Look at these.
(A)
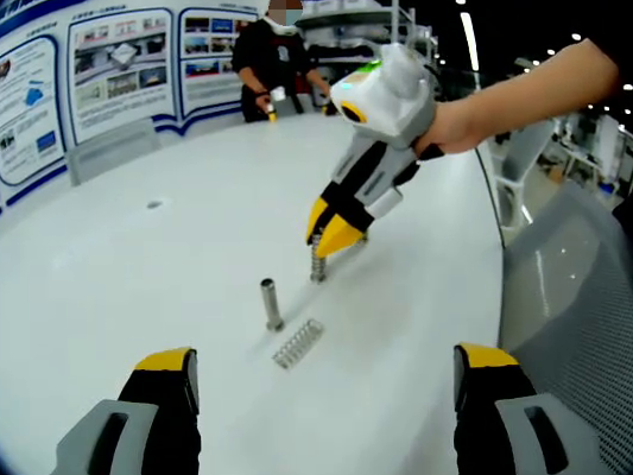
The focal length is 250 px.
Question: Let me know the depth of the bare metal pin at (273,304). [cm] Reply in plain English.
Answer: The distance from the camera to the bare metal pin at (273,304) comes out to 21 centimetres.

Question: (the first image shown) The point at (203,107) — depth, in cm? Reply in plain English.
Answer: The point at (203,107) has a depth from the camera of 199 centimetres.

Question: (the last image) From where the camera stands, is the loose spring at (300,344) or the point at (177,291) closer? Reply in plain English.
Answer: For the loose spring at (300,344) versus the point at (177,291), closer to the camera is the loose spring at (300,344).

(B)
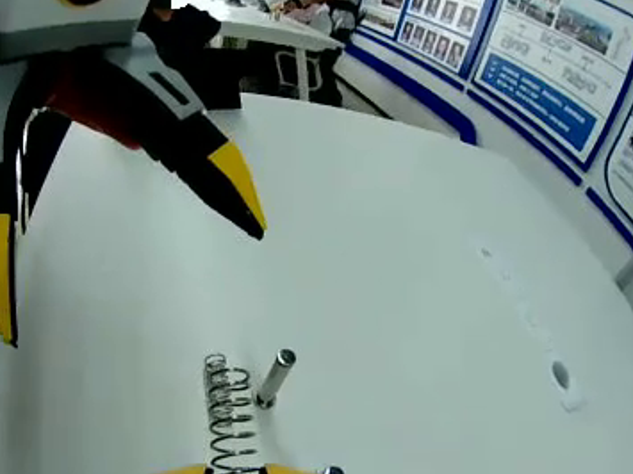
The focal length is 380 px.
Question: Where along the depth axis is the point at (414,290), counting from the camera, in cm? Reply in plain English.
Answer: The estimated depth of the point at (414,290) from the camera is 41 centimetres.

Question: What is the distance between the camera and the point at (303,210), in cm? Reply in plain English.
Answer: The distance from the camera to the point at (303,210) is 45 centimetres.

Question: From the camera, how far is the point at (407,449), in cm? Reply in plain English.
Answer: In camera coordinates, the point at (407,449) has a depth of 25 centimetres.

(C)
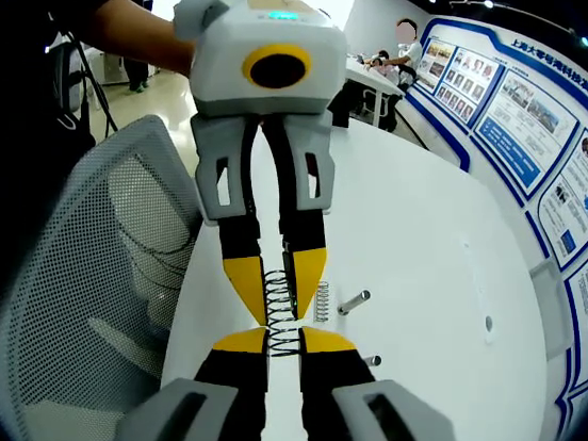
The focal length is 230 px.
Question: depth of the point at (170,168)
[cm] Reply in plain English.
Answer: The distance from the camera to the point at (170,168) is 25 centimetres.

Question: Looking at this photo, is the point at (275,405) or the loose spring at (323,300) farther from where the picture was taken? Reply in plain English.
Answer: Checking the point at (275,405) against the loose spring at (323,300), the farther from the camera turns out to be the loose spring at (323,300).

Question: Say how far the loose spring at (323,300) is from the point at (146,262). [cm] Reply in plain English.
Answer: Between the loose spring at (323,300) and the point at (146,262), the distance is 23 centimetres.

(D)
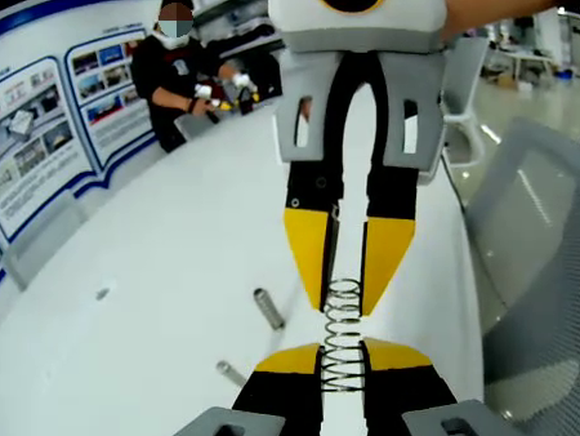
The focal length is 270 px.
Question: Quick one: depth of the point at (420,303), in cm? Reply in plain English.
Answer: The camera sees the point at (420,303) at a depth of 25 centimetres.

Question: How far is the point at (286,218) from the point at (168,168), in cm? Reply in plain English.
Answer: The point at (286,218) and the point at (168,168) are 105 centimetres apart.

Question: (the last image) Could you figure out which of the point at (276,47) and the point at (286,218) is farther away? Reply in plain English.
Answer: As for the point at (276,47) and the point at (286,218), the farther away is the point at (276,47).

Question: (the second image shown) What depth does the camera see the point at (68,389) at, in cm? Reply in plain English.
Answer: The estimated depth of the point at (68,389) from the camera is 20 centimetres.

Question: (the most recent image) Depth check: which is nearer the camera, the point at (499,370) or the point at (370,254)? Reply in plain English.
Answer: Between the point at (499,370) and the point at (370,254), the one more in the foreground is the point at (370,254).

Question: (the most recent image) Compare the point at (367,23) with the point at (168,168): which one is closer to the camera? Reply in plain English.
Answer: Comparing the point at (367,23) with the point at (168,168), the nearer to the camera is the point at (367,23).

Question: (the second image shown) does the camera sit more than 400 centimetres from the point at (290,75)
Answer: No

